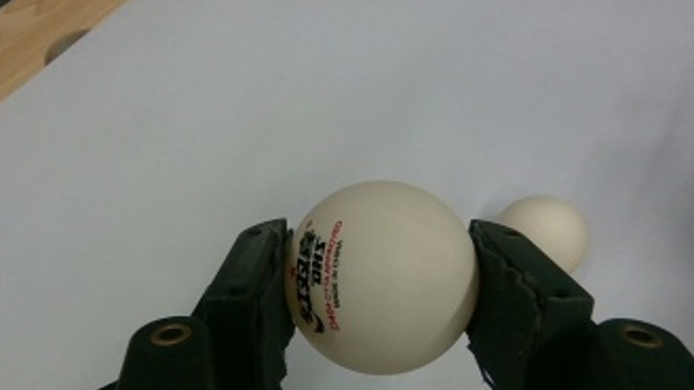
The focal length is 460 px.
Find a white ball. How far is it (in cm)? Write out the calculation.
Position in the image: (541, 216)
Edge pixels: (518, 201), (584, 250)
Apparent size = √((584 - 518)² + (250 - 201)²) = 82 px
Real size ≈ 3.4 cm
Distance from the camera = focal length × real size / apparent size = 460 × 3.4 / 82 = 19.1 cm
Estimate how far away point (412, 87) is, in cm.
27.2
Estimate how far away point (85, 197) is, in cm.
23.9
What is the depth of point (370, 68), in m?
0.278
